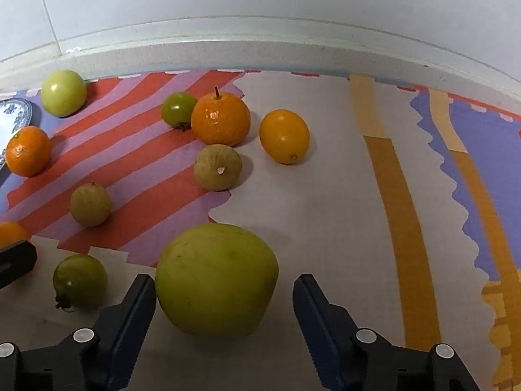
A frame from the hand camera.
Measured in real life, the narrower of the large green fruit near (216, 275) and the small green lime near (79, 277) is the small green lime.
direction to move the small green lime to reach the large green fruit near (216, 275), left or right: right
